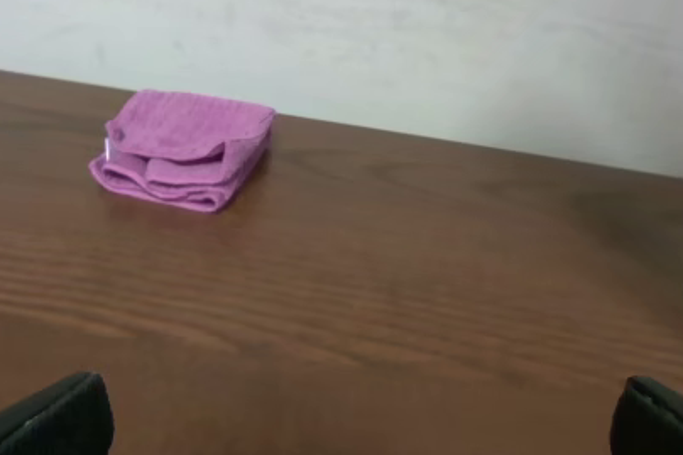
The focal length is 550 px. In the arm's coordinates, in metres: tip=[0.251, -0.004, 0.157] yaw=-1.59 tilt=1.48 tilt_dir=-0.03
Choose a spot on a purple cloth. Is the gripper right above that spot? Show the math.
Purple cloth: pixel (190, 139)
Spot straight below the gripper: below the picture
Gap right in the picture: about -0.114 m
Gap up in the picture: about 0.337 m
Picture right, in the arm's axes = (cos(yaw), sin(yaw)) = (cos(-1.59), sin(-1.59)) = (-0.019, -1.000)
Picture up, in the arm's axes = (-sin(yaw), cos(yaw)) = (1.000, -0.019)
Move = gap right * picture right + gap up * picture up = -0.114 * (-0.019, -1.000) + 0.337 * (1.000, -0.019) = (0.339, 0.108) m
Goal = tip + move = (0.251, -0.004) + (0.339, 0.108) = (0.590, 0.104) m
Distance to move = sqrt(0.339^2 + 0.108^2) = 0.356 m
Lined up (within 0.02 m)? 0.356 >= 0.02, so no
